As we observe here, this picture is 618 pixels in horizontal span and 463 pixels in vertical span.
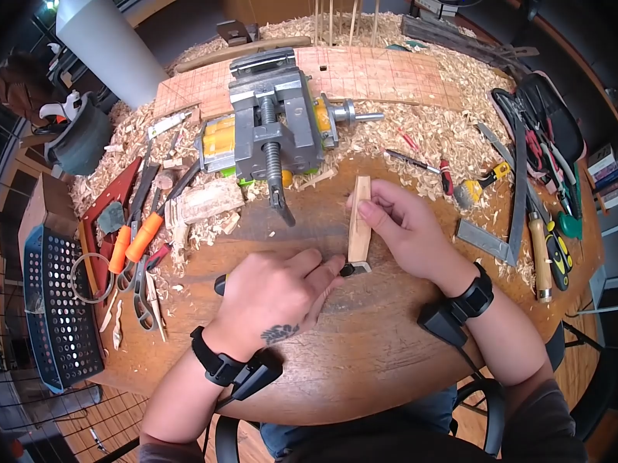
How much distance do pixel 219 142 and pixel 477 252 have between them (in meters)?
0.38

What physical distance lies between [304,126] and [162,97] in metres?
0.33

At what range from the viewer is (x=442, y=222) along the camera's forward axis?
285 millimetres

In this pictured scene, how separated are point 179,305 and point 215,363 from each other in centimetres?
12.8

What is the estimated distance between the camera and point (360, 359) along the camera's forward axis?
25.5 centimetres

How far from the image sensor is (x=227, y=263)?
29.7 centimetres

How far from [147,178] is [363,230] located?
1.155ft

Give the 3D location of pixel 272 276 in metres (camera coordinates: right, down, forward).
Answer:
(-0.032, 0.040, 0.204)

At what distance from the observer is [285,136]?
19.5 cm

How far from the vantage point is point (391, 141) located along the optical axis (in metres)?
0.31

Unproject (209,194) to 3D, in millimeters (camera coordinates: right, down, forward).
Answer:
(-133, -51, 297)

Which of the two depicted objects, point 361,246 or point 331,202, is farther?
point 331,202

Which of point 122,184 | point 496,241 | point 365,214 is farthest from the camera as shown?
point 122,184

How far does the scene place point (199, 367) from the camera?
0.20 m

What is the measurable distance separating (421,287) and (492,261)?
126mm

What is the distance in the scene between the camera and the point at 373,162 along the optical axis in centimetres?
31.1

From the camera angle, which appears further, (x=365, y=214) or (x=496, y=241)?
(x=496, y=241)

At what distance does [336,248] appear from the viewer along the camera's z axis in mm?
290

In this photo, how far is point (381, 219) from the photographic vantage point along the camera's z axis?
23.2 cm

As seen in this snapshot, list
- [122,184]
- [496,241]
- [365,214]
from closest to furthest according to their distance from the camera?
[365,214] → [496,241] → [122,184]

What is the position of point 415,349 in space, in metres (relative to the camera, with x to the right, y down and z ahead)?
(0.135, 0.147, 0.251)

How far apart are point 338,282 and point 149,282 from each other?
270 millimetres

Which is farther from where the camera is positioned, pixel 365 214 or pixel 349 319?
pixel 349 319
